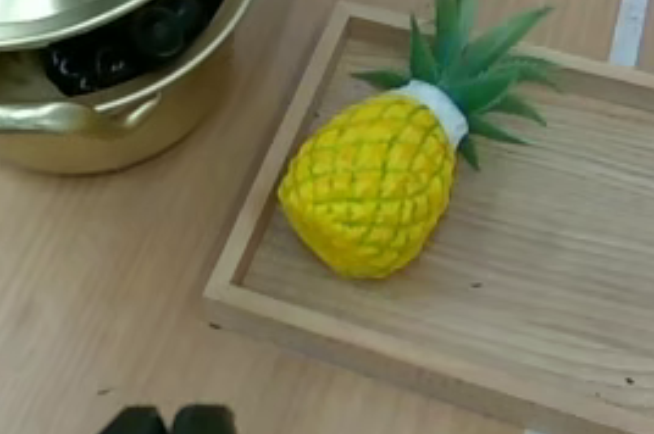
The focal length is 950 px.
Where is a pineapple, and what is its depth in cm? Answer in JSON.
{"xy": [367, 184], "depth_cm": 33.0}
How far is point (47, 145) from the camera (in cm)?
38.3
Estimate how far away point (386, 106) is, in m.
0.346
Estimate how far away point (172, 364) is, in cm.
36.8
